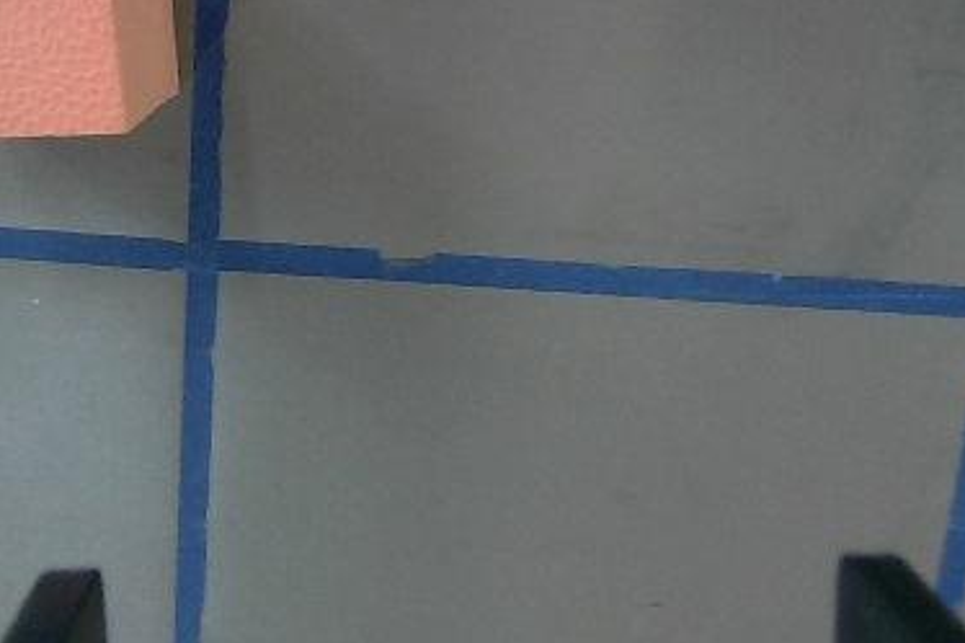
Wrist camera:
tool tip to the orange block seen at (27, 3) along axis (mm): 138
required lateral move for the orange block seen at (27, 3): left
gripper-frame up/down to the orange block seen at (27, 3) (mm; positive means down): -81
